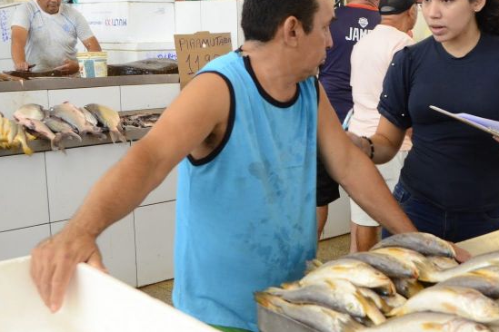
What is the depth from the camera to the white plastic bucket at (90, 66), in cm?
503.5
